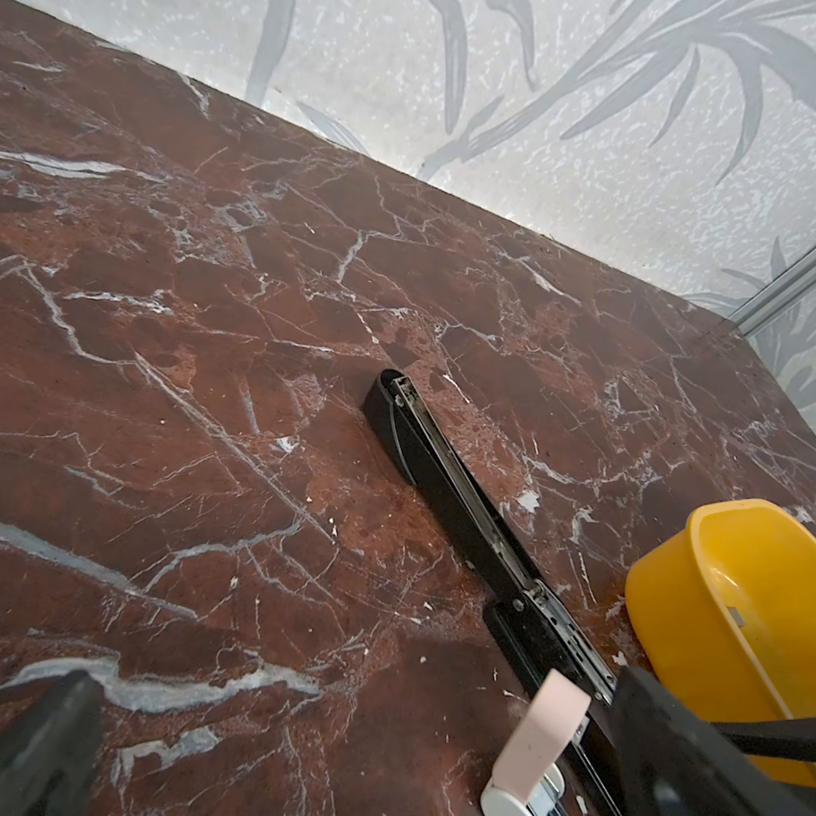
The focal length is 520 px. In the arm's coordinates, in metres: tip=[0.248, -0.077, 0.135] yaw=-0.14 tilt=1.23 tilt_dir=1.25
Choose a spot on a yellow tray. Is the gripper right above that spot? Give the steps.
Yellow tray: at (706, 571)
Where the gripper would land: (186, 797)
Gap right in the picture: about 0.247 m
Gap up in the picture: about 0.095 m
Picture right, in the arm's axes = (cos(yaw), sin(yaw)) = (cos(-0.14), sin(-0.14)) = (0.990, -0.140)
Picture up, in the arm's axes = (-sin(yaw), cos(yaw)) = (0.140, 0.990)
Move = gap right * picture right + gap up * picture up = 0.247 * (0.990, -0.140) + 0.095 * (0.140, 0.990) = (0.258, 0.059) m
Target = tip + move = (0.248, -0.077) + (0.258, 0.059) = (0.506, -0.018) m
Length of the move = sqrt(0.258^2 + 0.059^2) = 0.265 m
Lined up (within 0.02 m)? 0.265 >= 0.02, so no
